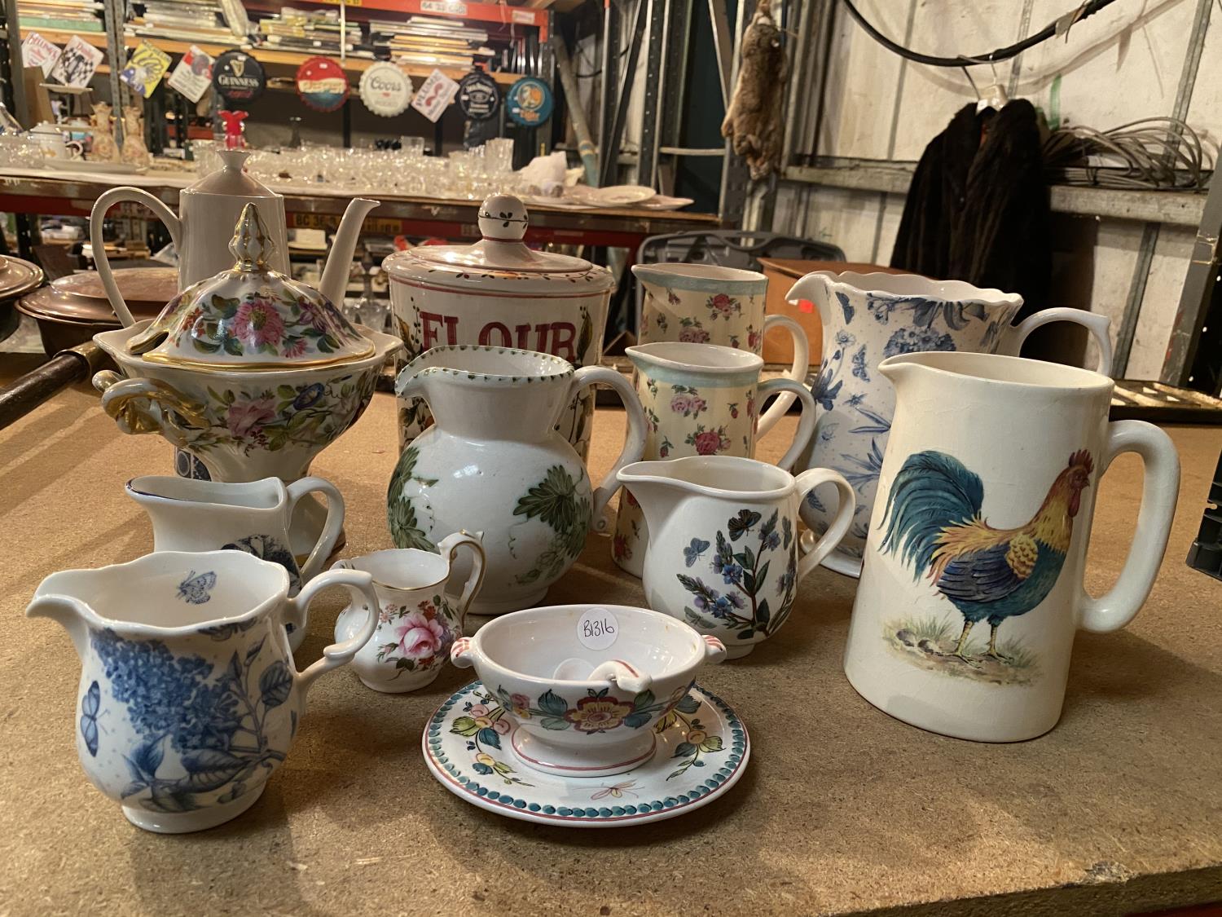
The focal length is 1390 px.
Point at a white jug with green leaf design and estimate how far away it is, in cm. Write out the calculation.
Location: (503, 466)
Endpoints: (494, 349), (513, 610)
Size in pixels = √((513 − 494)² + (610 − 349)²) = 262 px
True size ≈ 14.9 cm
Depth = focal length × true size / size in pixels = 1390 × 14.9 / 262 = 79.0 cm
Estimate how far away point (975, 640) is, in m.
0.710
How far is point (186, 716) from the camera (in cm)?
60.0
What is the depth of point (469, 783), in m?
0.642
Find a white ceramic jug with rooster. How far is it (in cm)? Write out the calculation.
Location: (995, 540)
Endpoints: (940, 731), (1043, 364)
Size in pixels = √((1043 − 940)² + (731 − 364)²) = 381 px
True size ≈ 19.6 cm
Depth = focal length × true size / size in pixels = 1390 × 19.6 / 381 = 71.5 cm
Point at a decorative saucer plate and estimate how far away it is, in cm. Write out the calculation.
Location: (586, 801)
Endpoints: (425, 762), (745, 767)
Size in pixels = √((745 − 425)² + (767 − 762)²) = 320 px
True size ≈ 15.1 cm
Depth = focal length × true size / size in pixels = 1390 × 15.1 / 320 = 65.6 cm
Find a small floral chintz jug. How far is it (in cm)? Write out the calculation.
Location: (190, 677)
Endpoints: (119, 802), (258, 560)
Size in pixels = √((258 − 119)² + (802 − 560)²) = 279 px
True size ≈ 12.2 cm
Depth = focal length × true size / size in pixels = 1390 × 12.2 / 279 = 60.8 cm
